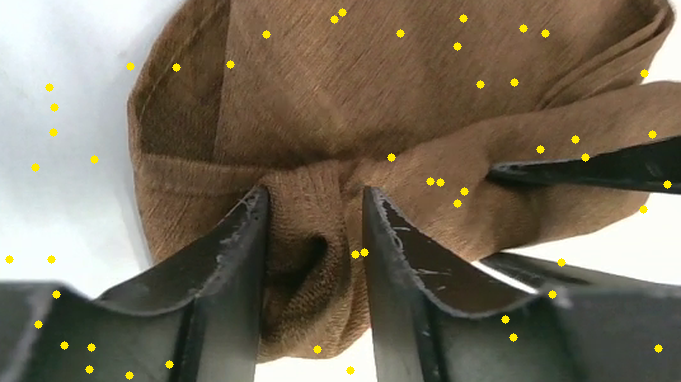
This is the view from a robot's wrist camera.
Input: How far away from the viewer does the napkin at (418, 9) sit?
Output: Approx. 16.6 cm
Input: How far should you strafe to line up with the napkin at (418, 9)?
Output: 3.6 cm to the right
